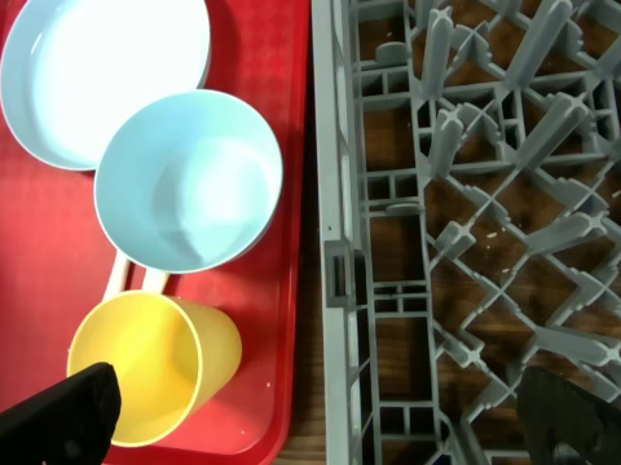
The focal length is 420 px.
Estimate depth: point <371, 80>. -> 29 cm
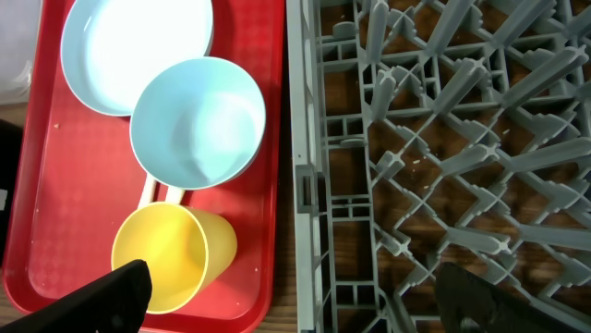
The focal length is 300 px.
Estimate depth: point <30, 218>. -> 33 cm
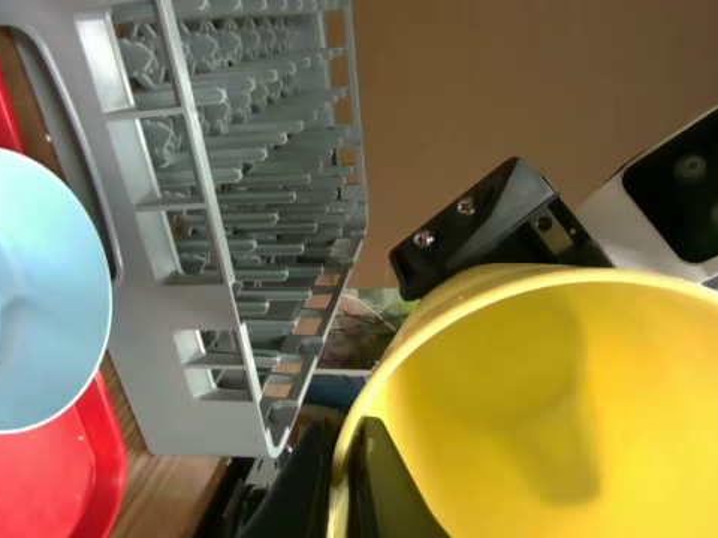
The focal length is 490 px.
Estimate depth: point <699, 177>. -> 16 cm
